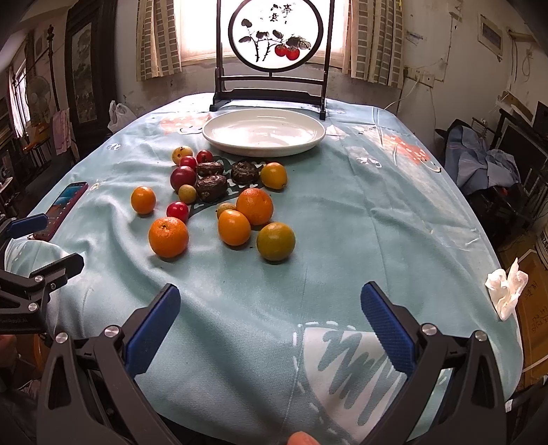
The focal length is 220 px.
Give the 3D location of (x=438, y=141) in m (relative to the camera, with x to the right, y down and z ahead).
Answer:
(1.065, -0.527, 1.025)

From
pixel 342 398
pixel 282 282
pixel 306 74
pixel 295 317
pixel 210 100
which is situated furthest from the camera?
pixel 306 74

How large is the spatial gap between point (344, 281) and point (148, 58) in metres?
1.441

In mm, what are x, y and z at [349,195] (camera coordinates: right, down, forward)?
(112, -41, 305)

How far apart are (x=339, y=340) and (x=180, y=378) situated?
12.6 cm

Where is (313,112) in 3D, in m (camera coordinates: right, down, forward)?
(0.125, -0.346, 0.613)

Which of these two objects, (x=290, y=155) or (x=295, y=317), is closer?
(x=295, y=317)

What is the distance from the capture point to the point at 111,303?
6.14 inches

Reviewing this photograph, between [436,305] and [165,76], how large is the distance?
1.713 m

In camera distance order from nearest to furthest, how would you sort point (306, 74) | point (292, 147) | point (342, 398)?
point (342, 398) → point (292, 147) → point (306, 74)

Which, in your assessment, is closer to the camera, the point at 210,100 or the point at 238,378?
the point at 238,378

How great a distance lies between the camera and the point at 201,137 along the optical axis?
0.446 metres

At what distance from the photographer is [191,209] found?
0.274m

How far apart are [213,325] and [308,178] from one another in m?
0.259

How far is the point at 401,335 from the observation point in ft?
0.213

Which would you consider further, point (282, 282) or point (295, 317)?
point (282, 282)

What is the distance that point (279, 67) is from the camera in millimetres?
542

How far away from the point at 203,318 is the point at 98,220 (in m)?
0.250

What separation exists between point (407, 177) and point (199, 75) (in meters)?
1.361

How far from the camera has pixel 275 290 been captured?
0.195 metres

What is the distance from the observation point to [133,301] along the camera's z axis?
0.167 metres

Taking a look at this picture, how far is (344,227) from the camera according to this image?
25.7 cm

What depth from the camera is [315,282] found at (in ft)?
0.661
